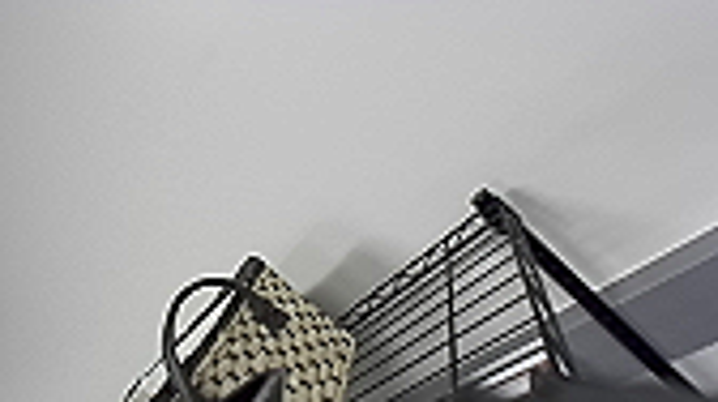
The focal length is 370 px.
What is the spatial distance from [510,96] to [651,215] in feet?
0.771

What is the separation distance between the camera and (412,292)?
60.2cm

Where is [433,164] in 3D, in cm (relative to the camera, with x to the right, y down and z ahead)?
(11.6, -5.4, 50.8)

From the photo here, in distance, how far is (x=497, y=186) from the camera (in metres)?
0.496

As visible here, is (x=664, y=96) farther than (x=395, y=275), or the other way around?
(x=395, y=275)

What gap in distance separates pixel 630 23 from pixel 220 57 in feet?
1.581

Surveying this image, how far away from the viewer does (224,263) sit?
675 millimetres

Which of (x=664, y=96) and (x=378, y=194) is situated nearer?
(x=664, y=96)

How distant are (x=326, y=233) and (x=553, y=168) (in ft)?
1.095

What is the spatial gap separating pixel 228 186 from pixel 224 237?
0.337 feet

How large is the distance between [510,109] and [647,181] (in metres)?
0.187

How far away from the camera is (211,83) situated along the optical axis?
1.723 feet

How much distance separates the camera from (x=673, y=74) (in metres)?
0.393

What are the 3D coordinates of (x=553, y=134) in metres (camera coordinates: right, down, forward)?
(0.248, -0.084, 0.450)

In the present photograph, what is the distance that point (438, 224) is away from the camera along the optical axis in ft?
1.790

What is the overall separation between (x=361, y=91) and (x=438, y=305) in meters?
0.345

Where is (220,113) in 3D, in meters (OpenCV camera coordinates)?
(-0.187, -0.133, 0.544)

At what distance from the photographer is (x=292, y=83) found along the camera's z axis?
497 millimetres

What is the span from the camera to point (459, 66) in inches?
17.43

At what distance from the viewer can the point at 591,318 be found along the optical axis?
492 mm
